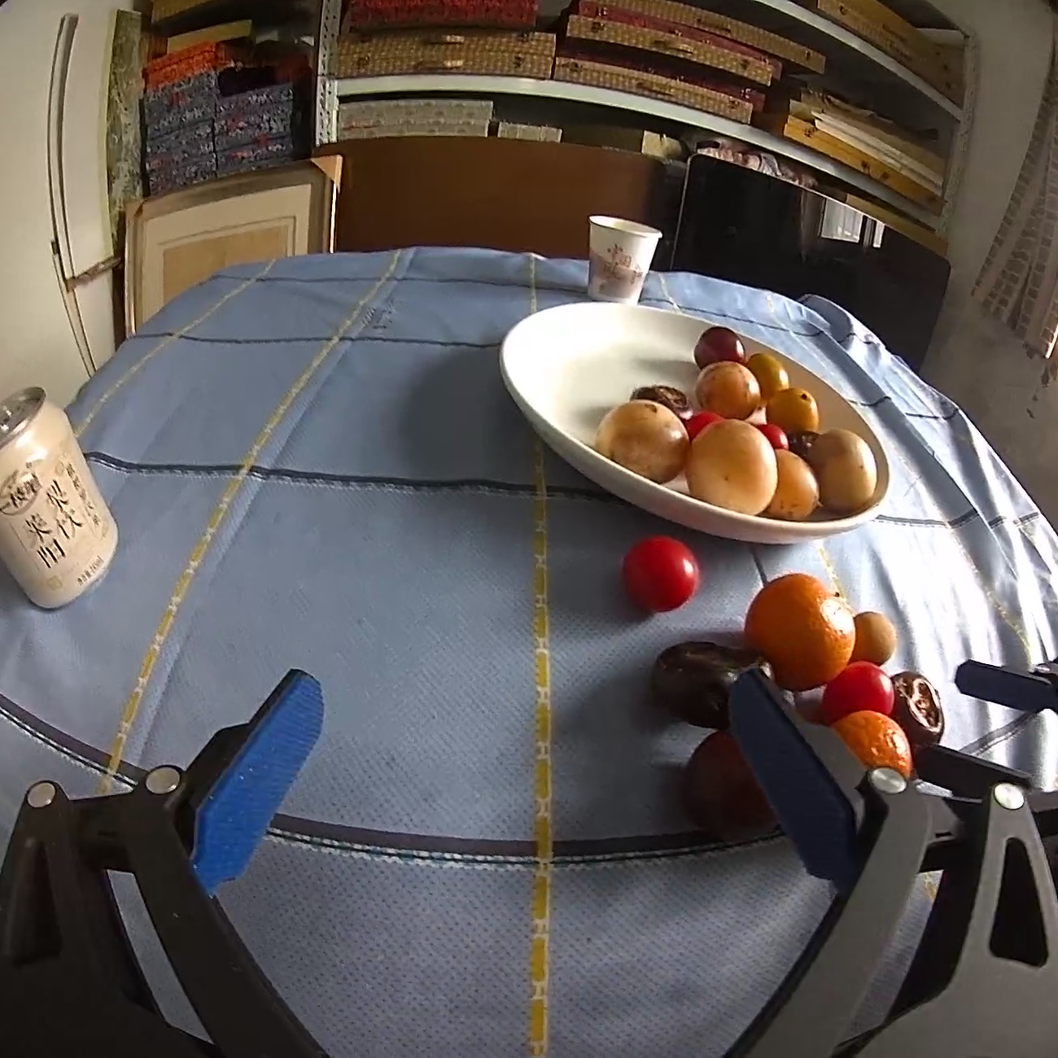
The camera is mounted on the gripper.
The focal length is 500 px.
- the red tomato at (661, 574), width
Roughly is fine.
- Approximately 3 centimeters.
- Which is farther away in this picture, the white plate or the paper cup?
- The paper cup.
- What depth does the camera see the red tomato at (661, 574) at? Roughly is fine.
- Approximately 19 centimeters.
